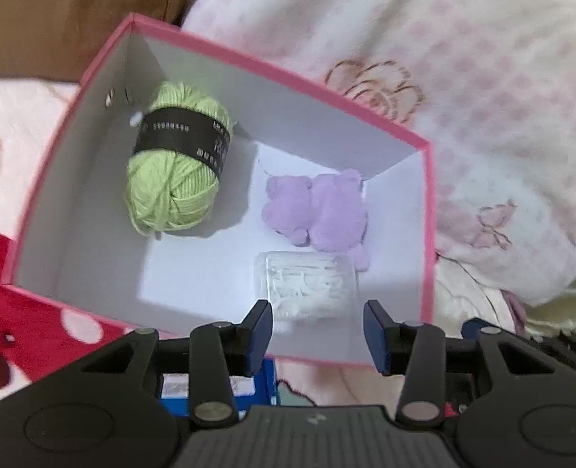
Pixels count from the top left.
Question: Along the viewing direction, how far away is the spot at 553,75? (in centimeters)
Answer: 23 centimeters.

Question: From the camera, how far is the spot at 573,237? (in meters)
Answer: I'd estimate 0.36 meters.

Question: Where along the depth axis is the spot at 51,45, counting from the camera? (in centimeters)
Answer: Looks like 22 centimeters.

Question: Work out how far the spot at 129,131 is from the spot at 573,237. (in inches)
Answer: About 21 inches.

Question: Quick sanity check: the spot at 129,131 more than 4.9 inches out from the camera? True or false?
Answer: true

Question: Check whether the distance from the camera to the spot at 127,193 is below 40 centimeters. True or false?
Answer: true

